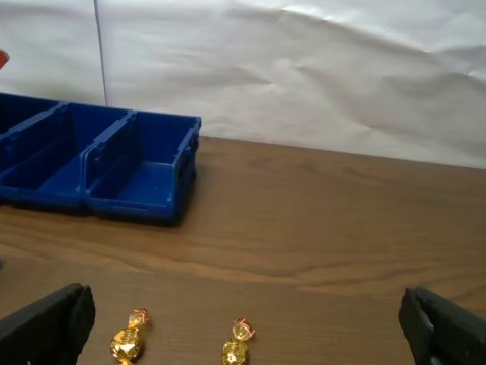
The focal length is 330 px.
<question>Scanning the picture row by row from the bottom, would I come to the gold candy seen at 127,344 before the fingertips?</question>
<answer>Yes.</answer>
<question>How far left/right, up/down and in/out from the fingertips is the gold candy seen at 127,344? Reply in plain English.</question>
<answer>Approximately 9.4cm to the left, 14.6cm down and 8.5cm forward.</answer>
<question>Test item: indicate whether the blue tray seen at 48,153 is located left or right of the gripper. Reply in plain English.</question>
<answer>I'm going with left.</answer>
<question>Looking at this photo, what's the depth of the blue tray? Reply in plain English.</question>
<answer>Roughly 43.4cm from the viewpoint.</answer>
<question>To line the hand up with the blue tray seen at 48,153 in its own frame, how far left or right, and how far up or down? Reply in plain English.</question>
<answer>The sideways and vertical offset from the gripper's axis to the blue tray seen at 48,153 is 27.2cm to the left and 9.5cm down.</answer>
